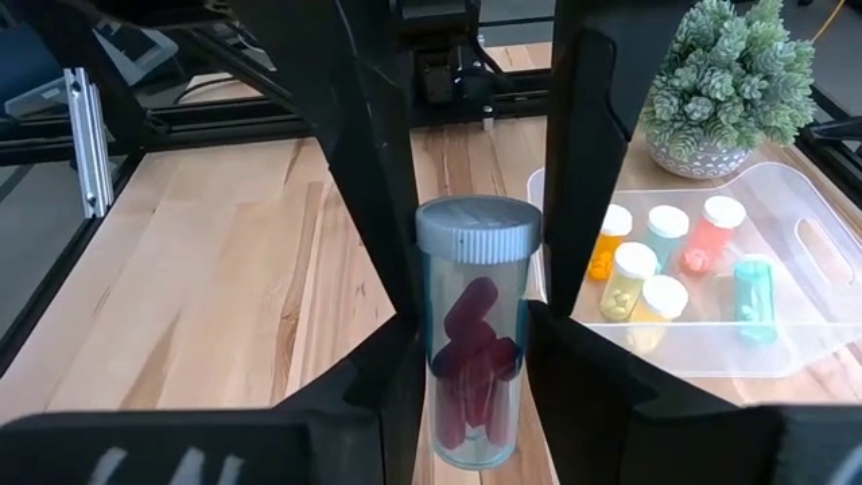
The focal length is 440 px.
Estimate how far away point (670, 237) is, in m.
0.30
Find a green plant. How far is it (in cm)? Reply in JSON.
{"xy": [729, 96], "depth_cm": 33.8}
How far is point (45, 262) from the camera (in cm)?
40.2
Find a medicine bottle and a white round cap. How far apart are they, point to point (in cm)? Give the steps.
Medicine bottle: pixel (636, 263), depth ≈ 28.1 cm
White round cap: pixel (477, 229), depth ≈ 8.4 cm
Gap in the image plane ≈ 12.0 cm
Depth gap = 28.1 - 8.4 = 19.7 cm
Straight-line distance = sqrt(gap in the image plane^2 + depth gap^2) = sqrt(12.0^2 + 19.7^2) = 23.1 cm
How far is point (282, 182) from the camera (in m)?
0.46
